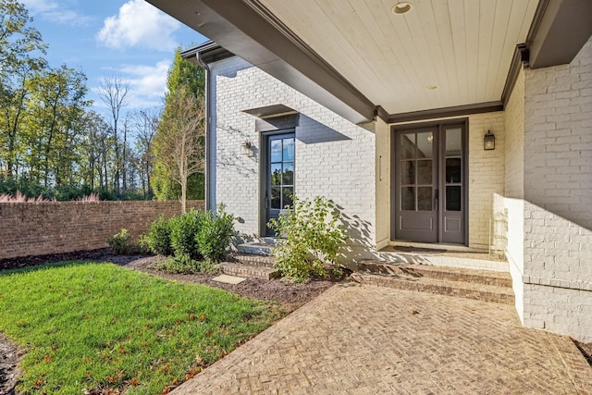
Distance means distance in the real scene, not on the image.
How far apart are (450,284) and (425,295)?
0.40 m

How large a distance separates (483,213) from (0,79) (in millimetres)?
16460

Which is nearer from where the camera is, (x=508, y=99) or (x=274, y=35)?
(x=274, y=35)

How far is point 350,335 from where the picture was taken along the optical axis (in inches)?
118

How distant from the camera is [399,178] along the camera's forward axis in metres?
6.07

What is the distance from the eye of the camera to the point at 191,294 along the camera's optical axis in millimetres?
4230

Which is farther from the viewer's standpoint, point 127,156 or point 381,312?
point 127,156

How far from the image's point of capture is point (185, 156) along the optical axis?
9922 mm

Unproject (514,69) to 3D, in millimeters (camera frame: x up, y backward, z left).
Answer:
(1493, -3580, -2559)

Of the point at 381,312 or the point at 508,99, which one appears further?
the point at 508,99

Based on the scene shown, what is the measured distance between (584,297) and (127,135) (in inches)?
699

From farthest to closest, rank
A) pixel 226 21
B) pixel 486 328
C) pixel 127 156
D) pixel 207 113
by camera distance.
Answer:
pixel 127 156, pixel 207 113, pixel 486 328, pixel 226 21

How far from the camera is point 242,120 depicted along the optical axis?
6.70 meters

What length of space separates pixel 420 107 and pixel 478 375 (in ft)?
14.3

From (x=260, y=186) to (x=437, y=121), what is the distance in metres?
3.68

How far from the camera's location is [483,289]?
3961mm

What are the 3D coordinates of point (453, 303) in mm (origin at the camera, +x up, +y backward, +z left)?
(-1320, -3797, -1957)

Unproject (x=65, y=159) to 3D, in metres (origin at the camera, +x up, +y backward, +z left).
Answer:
(1.62, -13.04, 9.83)

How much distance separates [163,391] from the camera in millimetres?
2170

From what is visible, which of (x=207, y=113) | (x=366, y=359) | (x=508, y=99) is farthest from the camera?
(x=207, y=113)

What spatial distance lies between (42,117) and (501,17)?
52.0ft

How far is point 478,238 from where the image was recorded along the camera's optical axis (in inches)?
211

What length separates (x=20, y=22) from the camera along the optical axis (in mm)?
11867
